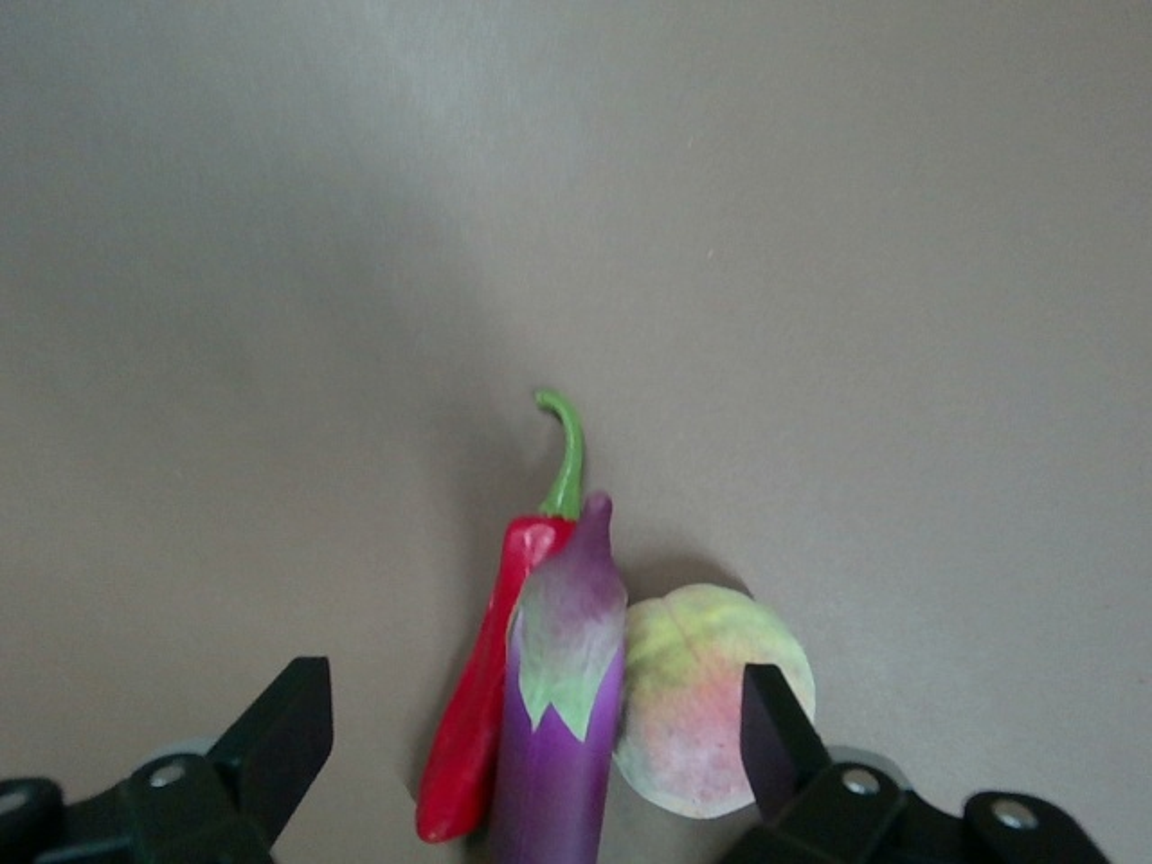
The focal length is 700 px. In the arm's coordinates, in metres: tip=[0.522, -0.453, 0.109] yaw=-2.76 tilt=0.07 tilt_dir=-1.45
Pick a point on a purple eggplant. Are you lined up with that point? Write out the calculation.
Purple eggplant: at (566, 638)
Where the gripper would land: (542, 664)
Error right in the image ≈ 0.007 m
Error up in the image ≈ 0.008 m
Image right, in the arm's axes = (cos(yaw), sin(yaw)) = (cos(-2.76), sin(-2.76)) = (-0.928, -0.372)
Image up, in the arm's axes = (-sin(yaw), cos(yaw)) = (0.372, -0.928)
Move = error right · image right + error up · image up = 0.007 · (-0.928, -0.372) + 0.008 · (0.372, -0.928) = (-0.004, -0.010) m
New position = tip + move = (0.522, -0.453) + (-0.004, -0.010) = (0.518, -0.463) m
Length of the move = √((-0.004)² + (-0.010)²) = 0.011 m
Lined up (within 0.02 m)? 0.011 < 0.02, so yes
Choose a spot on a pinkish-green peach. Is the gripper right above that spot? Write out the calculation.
Pinkish-green peach: at (693, 638)
Where the gripper would land: (542, 664)
Error right in the image ≈ 0.046 m
Error up in the image ≈ -0.002 m
Image right, in the arm's axes = (cos(yaw), sin(yaw)) = (cos(-2.76), sin(-2.76)) = (-0.928, -0.372)
Image up, in the arm's axes = (-sin(yaw), cos(yaw)) = (0.372, -0.928)
Move = error right · image right + error up · image up = 0.046 · (-0.928, -0.372) + (-0.002) · (0.372, -0.928) = (-0.043, -0.015) m
New position = tip + move = (0.522, -0.453) + (-0.043, -0.015) = (0.479, -0.468) m
Length of the move = √((-0.043)² + (-0.015)²) = 0.046 m
Lined up (within 0.02 m)? 0.046 ≥ 0.02, so no
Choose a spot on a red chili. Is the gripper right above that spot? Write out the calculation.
Red chili: at (458, 782)
Where the gripper would land: (542, 664)
Error right in the image ≈ -0.033 m
Error up in the image ≈ -0.062 m
Image right, in the arm's axes = (cos(yaw), sin(yaw)) = (cos(-2.76), sin(-2.76)) = (-0.928, -0.372)
Image up, in the arm's axes = (-sin(yaw), cos(yaw)) = (0.372, -0.928)
Move = error right · image right + error up · image up = -0.033 · (-0.928, -0.372) + (-0.062) · (0.372, -0.928) = (0.008, 0.070) m
New position = tip + move = (0.522, -0.453) + (0.008, 0.070) = (0.530, -0.383) m
Length of the move = √(0.008² + 0.070²) = 0.070 m
Lined up (within 0.02 m)? 0.070 ≥ 0.02, so no
